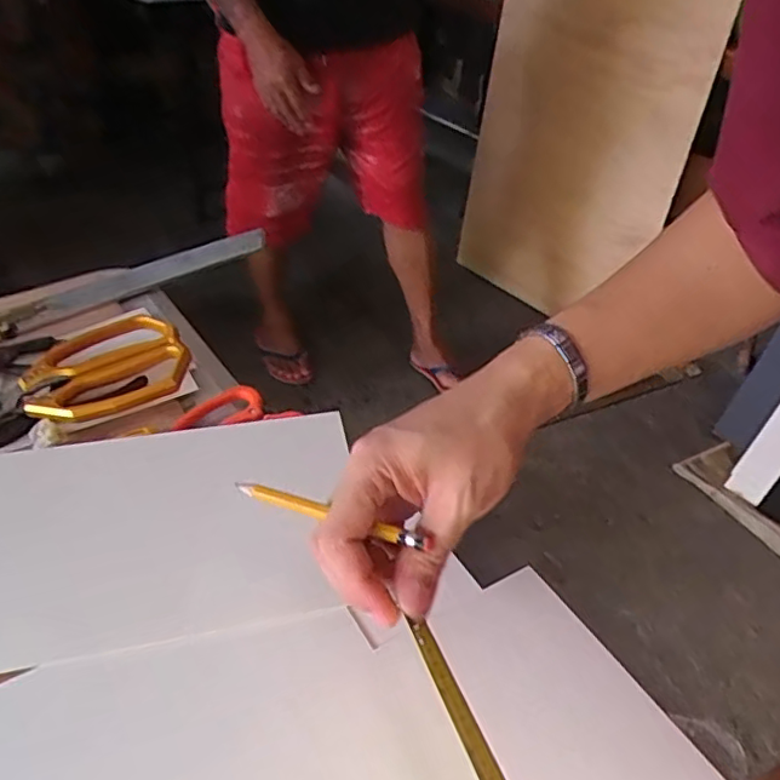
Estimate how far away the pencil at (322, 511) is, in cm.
33.3
